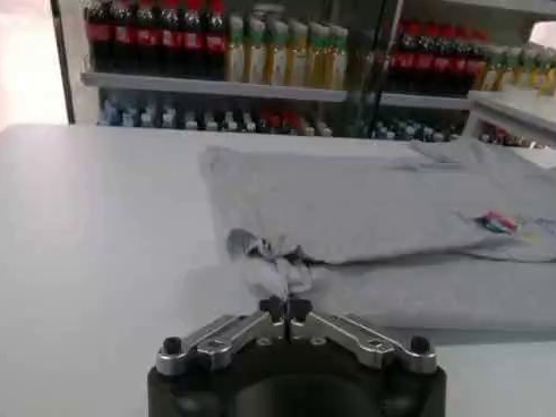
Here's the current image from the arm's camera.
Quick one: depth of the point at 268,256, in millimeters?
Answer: 298 mm
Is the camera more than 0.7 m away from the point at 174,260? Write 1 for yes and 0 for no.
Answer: 0
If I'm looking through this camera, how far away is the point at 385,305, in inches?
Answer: 10.6 in
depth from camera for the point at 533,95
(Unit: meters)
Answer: 1.197 m
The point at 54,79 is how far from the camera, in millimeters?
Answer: 1651 mm
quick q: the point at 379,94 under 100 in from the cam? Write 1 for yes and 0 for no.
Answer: 1
